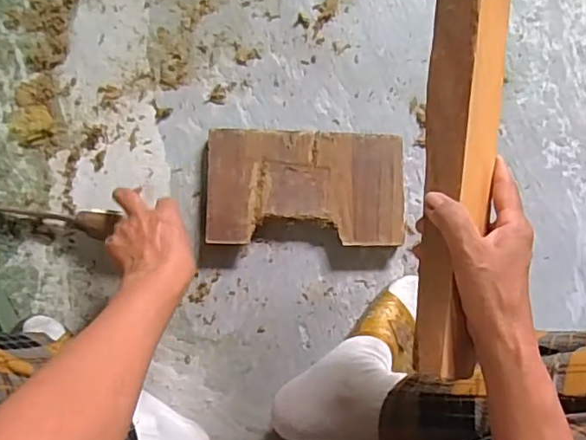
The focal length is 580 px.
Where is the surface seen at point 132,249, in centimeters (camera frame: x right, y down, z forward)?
(-14.1, 2.6, 50.7)

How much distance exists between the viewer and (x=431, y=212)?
15.79 inches

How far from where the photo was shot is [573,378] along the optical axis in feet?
1.36

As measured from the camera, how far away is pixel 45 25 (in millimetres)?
618

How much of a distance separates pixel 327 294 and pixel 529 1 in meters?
0.43

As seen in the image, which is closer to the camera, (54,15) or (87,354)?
(87,354)

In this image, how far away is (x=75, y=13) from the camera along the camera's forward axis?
624mm

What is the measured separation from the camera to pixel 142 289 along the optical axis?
44.7 centimetres

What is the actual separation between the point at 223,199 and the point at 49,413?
332 mm

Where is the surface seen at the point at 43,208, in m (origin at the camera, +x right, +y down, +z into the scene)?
(-0.259, -0.012, 0.605)

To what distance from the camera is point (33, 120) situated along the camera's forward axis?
60.7 centimetres

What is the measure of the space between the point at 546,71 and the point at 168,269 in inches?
20.03

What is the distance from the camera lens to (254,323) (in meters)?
0.62

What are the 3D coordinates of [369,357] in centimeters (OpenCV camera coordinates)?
(7.4, 13.2, 55.2)

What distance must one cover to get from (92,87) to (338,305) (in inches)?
14.01

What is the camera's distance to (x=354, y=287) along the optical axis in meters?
0.64

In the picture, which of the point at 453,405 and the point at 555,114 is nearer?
the point at 453,405

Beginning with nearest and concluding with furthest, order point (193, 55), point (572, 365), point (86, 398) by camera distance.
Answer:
point (86, 398)
point (572, 365)
point (193, 55)

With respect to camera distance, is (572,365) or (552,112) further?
(552,112)

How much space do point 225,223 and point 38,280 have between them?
0.20 m

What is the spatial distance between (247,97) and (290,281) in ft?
0.69

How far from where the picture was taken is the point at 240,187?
617mm

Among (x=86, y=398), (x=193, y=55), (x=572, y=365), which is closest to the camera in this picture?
(x=86, y=398)
